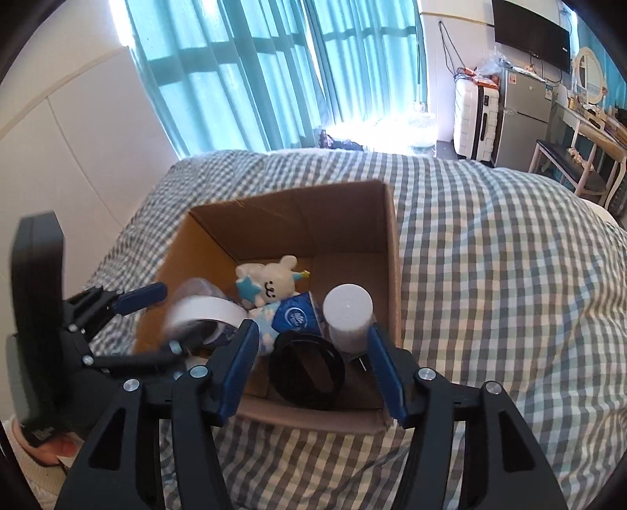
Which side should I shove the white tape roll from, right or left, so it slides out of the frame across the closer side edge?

Right.

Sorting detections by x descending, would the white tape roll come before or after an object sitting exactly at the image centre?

After.

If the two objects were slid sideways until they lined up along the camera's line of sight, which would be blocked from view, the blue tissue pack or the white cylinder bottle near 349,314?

The blue tissue pack.

